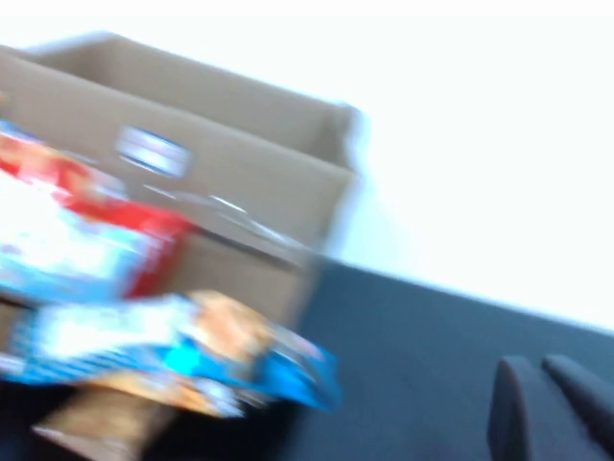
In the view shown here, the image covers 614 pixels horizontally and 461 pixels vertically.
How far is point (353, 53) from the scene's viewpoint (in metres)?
0.54

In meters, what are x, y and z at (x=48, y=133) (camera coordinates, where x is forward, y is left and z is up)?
(0.411, 0.179, 0.077)

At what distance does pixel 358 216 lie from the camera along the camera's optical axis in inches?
24.20

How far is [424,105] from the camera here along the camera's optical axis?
0.54 m

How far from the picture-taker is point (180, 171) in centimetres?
40.9

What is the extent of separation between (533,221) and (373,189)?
0.533 feet

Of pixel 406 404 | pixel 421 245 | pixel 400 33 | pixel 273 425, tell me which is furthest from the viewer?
pixel 421 245

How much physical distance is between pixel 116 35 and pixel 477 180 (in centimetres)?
37.8

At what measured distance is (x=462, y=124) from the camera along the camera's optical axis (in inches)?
21.51

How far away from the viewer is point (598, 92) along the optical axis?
1.660 feet

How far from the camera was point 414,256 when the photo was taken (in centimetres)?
63.1

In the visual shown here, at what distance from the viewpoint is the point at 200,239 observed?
17.42 inches

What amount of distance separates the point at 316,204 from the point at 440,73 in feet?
0.67

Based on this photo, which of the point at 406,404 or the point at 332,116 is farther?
the point at 332,116

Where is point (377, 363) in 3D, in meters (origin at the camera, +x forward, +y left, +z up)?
(0.480, -0.060, -0.099)

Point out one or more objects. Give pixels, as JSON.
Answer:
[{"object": "blue bag", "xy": [173, 360]}]

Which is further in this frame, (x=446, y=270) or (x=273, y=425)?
(x=446, y=270)

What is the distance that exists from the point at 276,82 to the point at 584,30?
0.28 metres
